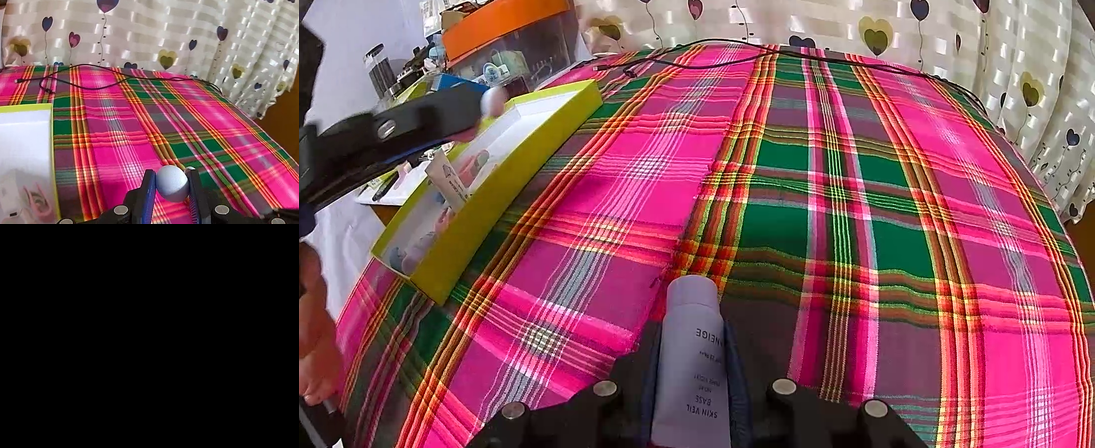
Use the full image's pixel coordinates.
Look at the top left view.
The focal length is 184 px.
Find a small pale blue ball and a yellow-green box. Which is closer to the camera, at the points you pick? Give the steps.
Small pale blue ball: pixel (172, 184), depth ≈ 10.5 cm
Yellow-green box: pixel (52, 149), depth ≈ 18.7 cm
Depths: 10.5 < 18.7
Answer: small pale blue ball
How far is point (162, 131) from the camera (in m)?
0.35
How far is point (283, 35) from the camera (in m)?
0.74
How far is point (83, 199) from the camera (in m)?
0.19
